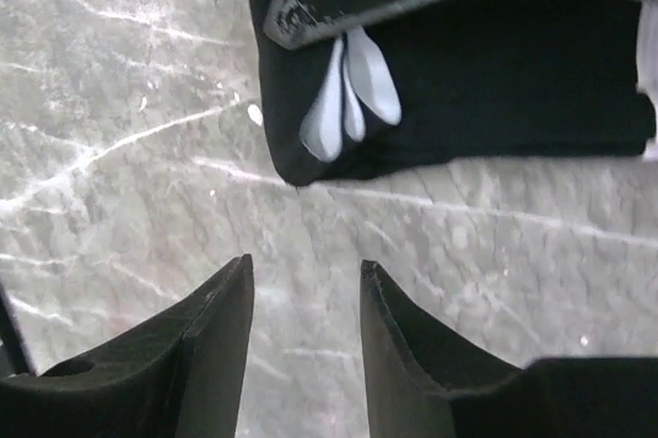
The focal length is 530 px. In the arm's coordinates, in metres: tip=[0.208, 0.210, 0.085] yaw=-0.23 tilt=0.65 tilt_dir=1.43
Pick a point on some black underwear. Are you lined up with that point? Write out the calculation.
Black underwear: at (481, 96)
Going straight down, the gripper lands at: (323, 207)
Error right in the image ≈ 0.057 m
Error up in the image ≈ 0.047 m
Image right, in the arm's axes = (cos(yaw), sin(yaw)) = (cos(-0.23), sin(-0.23)) = (0.974, -0.228)
Image up, in the arm's axes = (-sin(yaw), cos(yaw)) = (0.228, 0.974)
Move = error right · image right + error up · image up = 0.057 · (0.974, -0.228) + 0.047 · (0.228, 0.974) = (0.066, 0.033) m
Goal = tip + move = (0.208, 0.210) + (0.066, 0.033) = (0.274, 0.243) m
Length of the move = √(0.066² + 0.033²) = 0.074 m
Lined up (within 0.02 m)? 0.074 ≥ 0.02, so no
